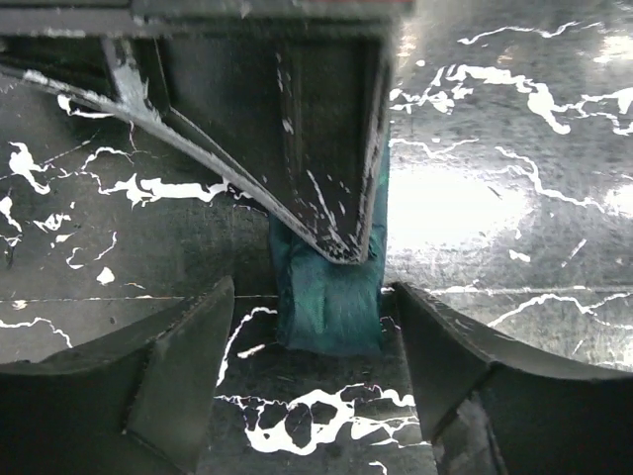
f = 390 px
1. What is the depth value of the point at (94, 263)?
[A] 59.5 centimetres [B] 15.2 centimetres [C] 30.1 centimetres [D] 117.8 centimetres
B
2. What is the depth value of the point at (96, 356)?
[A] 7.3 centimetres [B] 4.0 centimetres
A
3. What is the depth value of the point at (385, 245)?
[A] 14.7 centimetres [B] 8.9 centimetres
A
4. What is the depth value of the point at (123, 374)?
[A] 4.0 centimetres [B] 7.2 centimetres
B
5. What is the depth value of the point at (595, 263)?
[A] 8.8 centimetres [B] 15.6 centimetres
B
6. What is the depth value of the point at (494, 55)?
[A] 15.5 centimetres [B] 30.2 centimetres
A
